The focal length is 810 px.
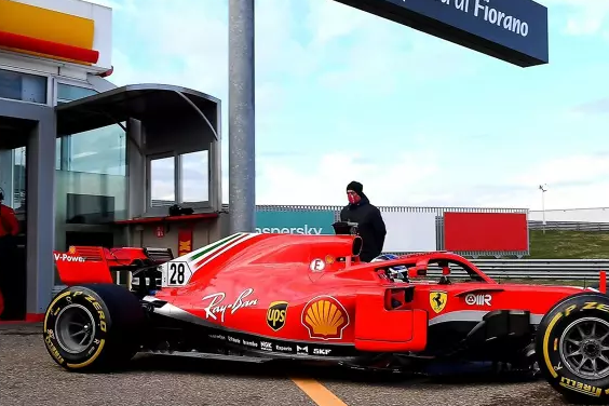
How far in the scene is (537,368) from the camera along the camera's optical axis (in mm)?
6409

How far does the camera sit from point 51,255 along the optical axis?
12698mm

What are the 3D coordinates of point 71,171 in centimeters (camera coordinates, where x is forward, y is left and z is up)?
(1337, 377, 52)

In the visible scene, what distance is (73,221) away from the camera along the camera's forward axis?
1330cm

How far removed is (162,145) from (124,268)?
5.28 metres

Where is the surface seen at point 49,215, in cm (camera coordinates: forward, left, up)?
(1274, 393, -19)

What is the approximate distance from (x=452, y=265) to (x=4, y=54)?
896cm

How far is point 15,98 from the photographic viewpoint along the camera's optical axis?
42.2 feet

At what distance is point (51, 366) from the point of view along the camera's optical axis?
7052 mm

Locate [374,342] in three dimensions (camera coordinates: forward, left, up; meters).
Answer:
(5.83, -0.51, -1.01)

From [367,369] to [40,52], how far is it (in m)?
8.84

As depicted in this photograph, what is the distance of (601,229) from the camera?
151 ft

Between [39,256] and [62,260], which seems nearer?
[62,260]

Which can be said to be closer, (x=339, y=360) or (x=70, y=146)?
(x=339, y=360)

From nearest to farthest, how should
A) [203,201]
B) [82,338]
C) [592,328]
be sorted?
[592,328]
[82,338]
[203,201]

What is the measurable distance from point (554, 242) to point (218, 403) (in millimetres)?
38423

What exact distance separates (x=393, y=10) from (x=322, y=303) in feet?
26.0

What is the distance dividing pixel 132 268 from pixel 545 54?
1162 centimetres

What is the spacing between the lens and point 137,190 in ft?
43.0

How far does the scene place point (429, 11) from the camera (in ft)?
44.1

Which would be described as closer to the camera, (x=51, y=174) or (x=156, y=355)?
(x=156, y=355)

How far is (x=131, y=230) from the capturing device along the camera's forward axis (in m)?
12.9

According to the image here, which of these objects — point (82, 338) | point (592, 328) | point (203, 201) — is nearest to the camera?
point (592, 328)
